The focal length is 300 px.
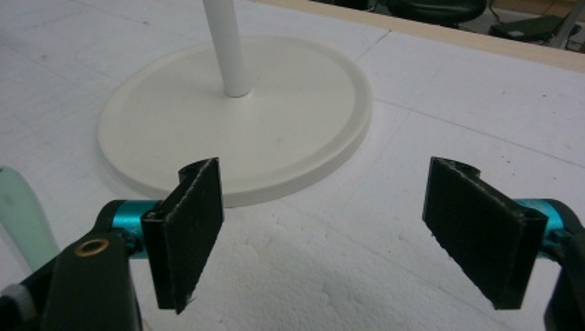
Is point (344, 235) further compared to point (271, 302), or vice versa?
point (344, 235)

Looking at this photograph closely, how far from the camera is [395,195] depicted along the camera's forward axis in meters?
0.17

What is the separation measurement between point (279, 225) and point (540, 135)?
0.19 meters

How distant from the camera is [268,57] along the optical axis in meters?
0.27

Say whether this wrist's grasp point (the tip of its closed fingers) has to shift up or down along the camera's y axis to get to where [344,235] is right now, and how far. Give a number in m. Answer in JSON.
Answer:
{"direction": "down", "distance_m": 0.030}

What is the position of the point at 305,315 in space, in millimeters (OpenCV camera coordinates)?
(6, 65, 129)

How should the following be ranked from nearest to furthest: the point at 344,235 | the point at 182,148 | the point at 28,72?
the point at 344,235 < the point at 182,148 < the point at 28,72

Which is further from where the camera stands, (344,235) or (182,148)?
(182,148)

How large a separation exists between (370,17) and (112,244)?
0.38m

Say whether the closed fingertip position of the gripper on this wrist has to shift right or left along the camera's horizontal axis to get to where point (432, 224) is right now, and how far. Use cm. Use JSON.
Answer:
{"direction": "right", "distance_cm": 3.6}

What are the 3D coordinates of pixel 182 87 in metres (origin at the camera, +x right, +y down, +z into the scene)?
(-0.088, -0.063, 0.242)

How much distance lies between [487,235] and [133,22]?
450 millimetres

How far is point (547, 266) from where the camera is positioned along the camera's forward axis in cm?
13.5

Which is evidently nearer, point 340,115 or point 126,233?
point 126,233

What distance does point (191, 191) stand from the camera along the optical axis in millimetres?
78

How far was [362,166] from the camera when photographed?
190 mm

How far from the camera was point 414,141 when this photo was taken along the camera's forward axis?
20.3cm

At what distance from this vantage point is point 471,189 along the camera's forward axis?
0.08m

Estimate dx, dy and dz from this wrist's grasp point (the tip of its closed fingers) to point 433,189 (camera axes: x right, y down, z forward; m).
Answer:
(0.036, 0.001, -0.018)

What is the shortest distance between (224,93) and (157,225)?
0.601ft

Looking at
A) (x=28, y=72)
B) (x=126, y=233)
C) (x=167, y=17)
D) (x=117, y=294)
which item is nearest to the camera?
(x=117, y=294)

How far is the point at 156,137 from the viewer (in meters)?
0.20

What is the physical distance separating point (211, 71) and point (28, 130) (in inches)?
5.87

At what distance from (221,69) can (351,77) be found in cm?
10.1

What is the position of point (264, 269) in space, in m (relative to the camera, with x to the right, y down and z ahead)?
(-0.013, 0.050, 0.144)

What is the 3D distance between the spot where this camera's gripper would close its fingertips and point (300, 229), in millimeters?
55

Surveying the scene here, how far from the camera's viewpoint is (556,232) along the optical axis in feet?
0.22
